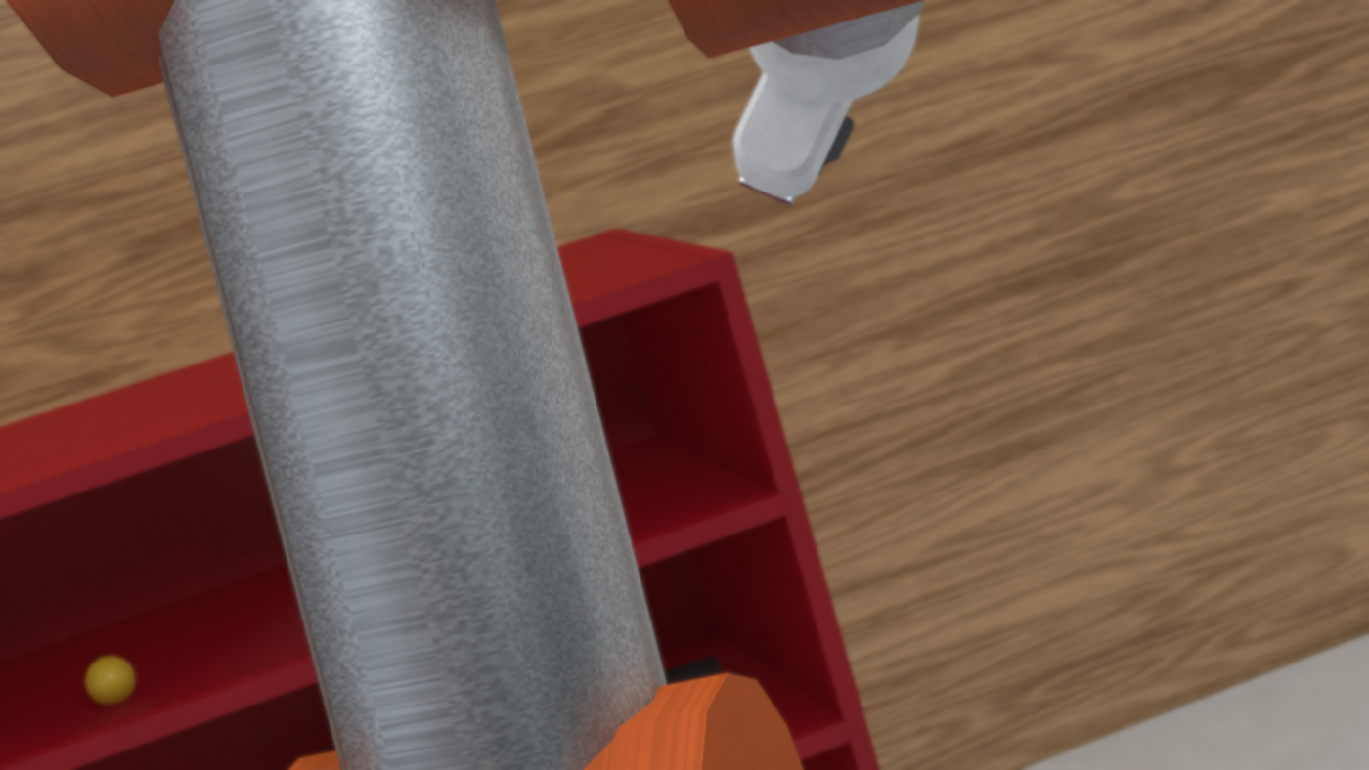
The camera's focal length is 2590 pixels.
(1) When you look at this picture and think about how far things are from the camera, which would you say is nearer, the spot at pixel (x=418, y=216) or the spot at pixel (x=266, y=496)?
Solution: the spot at pixel (x=418, y=216)
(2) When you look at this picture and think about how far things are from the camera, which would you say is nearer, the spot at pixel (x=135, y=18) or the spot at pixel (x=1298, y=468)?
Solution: the spot at pixel (x=135, y=18)
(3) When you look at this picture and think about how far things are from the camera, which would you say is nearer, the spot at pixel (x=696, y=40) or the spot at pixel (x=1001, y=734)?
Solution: the spot at pixel (x=696, y=40)
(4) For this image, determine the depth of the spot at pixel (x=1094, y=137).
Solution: 9.2 feet
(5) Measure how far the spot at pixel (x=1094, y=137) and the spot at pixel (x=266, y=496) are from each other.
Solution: 4.1 feet
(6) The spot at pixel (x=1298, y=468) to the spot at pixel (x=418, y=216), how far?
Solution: 8.3 feet
